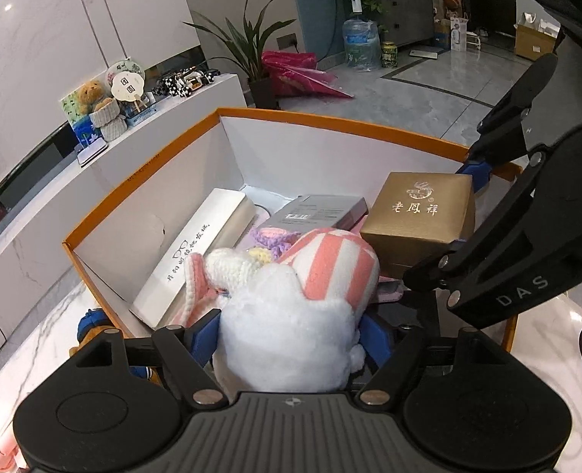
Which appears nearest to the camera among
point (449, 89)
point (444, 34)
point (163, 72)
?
point (163, 72)

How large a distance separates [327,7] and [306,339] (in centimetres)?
231.3

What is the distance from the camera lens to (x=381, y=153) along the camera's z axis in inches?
8.29

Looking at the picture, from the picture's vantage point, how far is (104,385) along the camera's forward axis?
5.4 cm

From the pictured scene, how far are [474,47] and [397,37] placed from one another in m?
1.441

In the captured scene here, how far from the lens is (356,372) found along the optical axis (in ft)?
0.406

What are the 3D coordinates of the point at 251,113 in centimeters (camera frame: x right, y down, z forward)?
(-3.8, -12.0, 25.8)

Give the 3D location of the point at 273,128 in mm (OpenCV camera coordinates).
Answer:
(-17, -103, 258)

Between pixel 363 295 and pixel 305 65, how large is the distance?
1856mm

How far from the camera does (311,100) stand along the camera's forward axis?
1.496m

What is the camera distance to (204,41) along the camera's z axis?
3.949 feet

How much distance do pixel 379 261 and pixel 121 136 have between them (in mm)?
1209

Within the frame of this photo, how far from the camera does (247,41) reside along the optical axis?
4.028 ft

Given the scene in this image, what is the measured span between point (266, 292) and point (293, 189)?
0.678 ft

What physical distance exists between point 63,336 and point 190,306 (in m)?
0.244

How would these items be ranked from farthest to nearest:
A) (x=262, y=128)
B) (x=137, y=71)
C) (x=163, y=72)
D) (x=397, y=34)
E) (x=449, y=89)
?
1. (x=397, y=34)
2. (x=449, y=89)
3. (x=163, y=72)
4. (x=137, y=71)
5. (x=262, y=128)

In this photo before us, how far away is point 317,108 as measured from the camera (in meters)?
1.412

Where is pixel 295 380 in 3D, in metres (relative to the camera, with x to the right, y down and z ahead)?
(0.002, 0.058, 0.106)

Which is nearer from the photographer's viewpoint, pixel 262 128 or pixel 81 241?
pixel 81 241

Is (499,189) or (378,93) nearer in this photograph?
(499,189)

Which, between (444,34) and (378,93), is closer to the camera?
(378,93)

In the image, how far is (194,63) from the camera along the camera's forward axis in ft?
4.127

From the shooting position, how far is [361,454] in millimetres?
41
